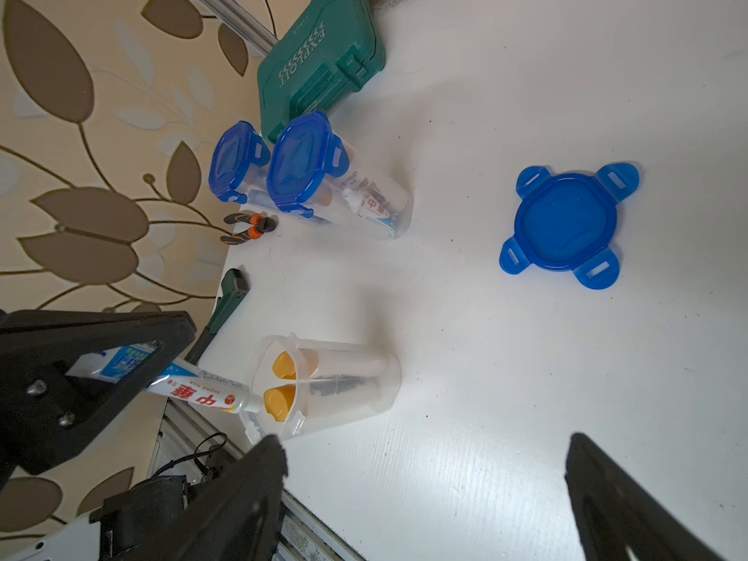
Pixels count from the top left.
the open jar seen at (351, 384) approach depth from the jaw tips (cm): 15.9
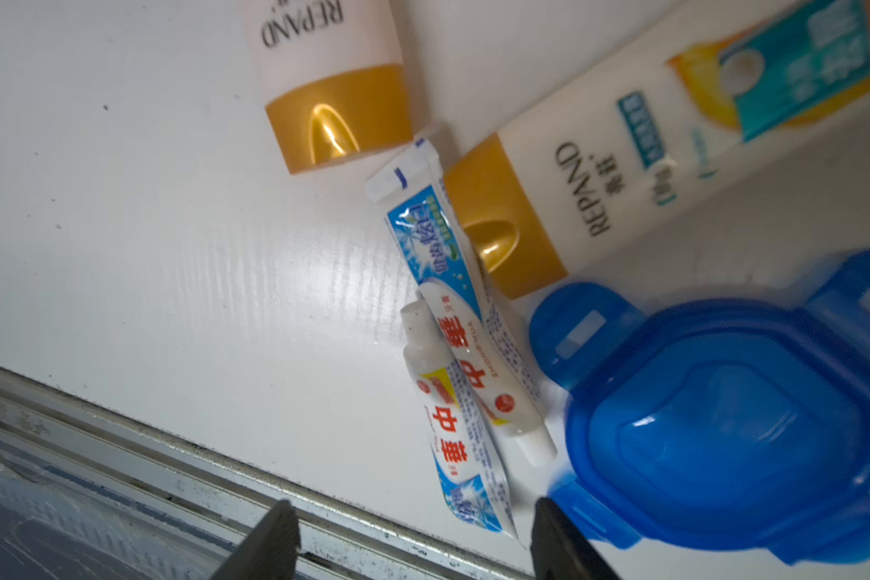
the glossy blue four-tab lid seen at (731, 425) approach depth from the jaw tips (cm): 2.7
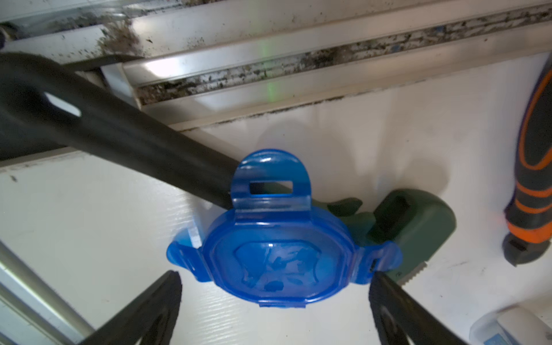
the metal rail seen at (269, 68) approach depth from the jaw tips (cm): 4.8
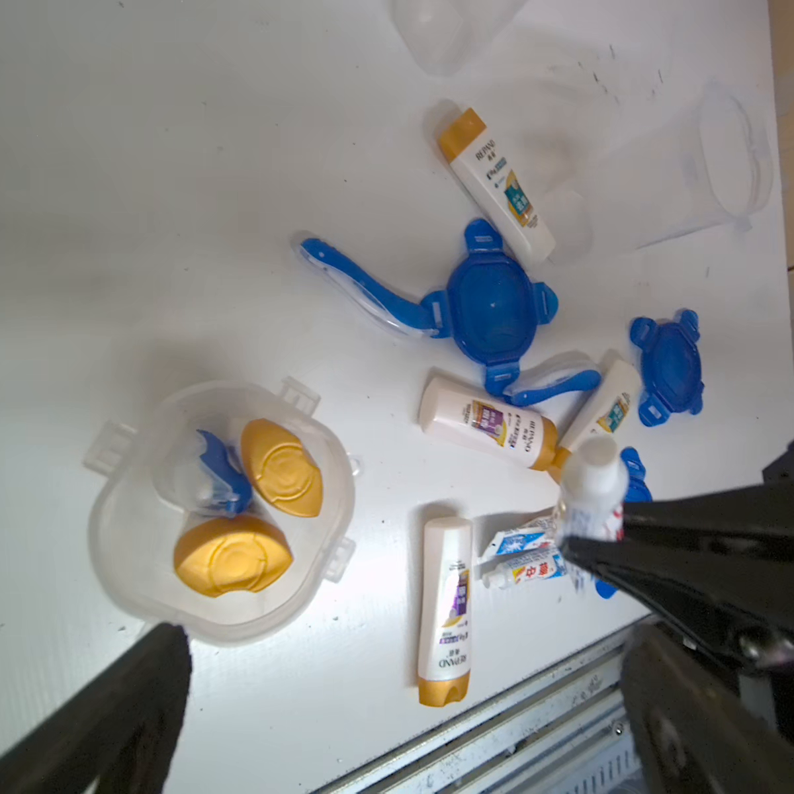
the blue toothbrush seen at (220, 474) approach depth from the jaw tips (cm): 7.9
